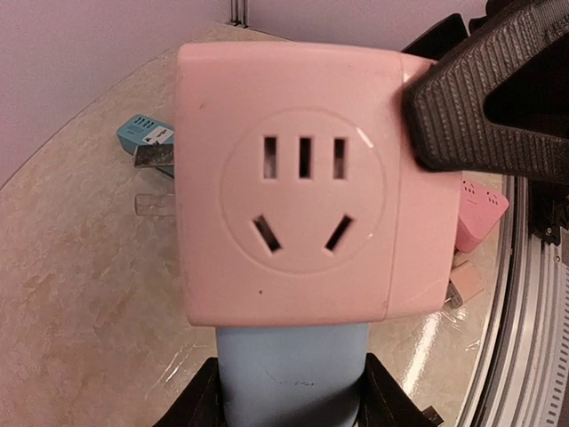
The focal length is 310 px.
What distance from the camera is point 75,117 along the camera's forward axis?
0.456m

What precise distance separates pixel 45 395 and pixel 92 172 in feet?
0.998

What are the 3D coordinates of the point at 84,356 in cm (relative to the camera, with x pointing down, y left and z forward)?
(15.0, 21.3, 26.1)

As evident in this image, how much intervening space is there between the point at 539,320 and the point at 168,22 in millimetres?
834

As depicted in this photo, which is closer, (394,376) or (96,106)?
(394,376)

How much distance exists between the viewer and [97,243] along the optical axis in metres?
0.334

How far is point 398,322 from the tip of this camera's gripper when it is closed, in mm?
256

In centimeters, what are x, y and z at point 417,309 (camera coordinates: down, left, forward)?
(2.1, -3.0, 6.4)

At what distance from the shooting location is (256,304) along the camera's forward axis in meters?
0.061

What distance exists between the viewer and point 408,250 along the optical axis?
6.1cm

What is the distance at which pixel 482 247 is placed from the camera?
1.206 feet

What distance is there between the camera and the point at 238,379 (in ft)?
0.241

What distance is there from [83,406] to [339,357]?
31.5cm

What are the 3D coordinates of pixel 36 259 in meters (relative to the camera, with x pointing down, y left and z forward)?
(0.058, 0.318, 0.312)

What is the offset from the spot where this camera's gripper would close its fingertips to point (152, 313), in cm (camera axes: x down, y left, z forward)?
(5.3, 14.0, 20.3)

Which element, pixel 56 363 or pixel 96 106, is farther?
pixel 96 106

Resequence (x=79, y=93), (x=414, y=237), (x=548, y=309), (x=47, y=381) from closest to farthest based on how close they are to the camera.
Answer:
(x=414, y=237), (x=47, y=381), (x=548, y=309), (x=79, y=93)

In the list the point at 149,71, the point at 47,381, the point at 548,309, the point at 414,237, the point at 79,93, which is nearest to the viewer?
the point at 414,237

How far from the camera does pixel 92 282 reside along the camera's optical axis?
307 millimetres

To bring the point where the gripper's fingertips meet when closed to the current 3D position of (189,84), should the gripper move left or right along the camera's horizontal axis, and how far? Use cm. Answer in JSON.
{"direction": "left", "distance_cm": 1.9}

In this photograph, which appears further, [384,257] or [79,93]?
[79,93]

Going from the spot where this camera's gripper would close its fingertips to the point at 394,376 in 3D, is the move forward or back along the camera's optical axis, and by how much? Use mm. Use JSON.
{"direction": "forward", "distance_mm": 184}

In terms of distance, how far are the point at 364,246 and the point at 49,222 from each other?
1.433 feet

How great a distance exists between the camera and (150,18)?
1.628 feet

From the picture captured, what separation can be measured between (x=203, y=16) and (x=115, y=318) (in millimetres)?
663

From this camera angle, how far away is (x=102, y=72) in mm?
468

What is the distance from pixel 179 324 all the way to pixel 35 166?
365 millimetres
